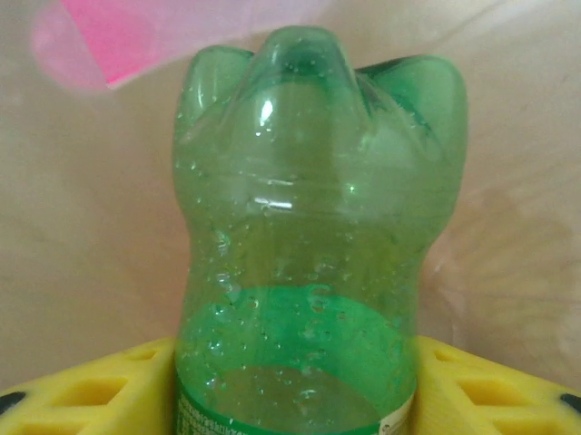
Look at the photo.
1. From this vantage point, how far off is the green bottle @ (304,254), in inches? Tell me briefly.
Roughly 2.9 in.
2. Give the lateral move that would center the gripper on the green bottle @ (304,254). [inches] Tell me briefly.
Best guess: 0.1 in right.
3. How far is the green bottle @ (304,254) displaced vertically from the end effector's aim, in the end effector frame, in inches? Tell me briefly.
You need 1.4 in up.
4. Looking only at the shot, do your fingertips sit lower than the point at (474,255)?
Yes.
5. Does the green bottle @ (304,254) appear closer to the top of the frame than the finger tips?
Yes.
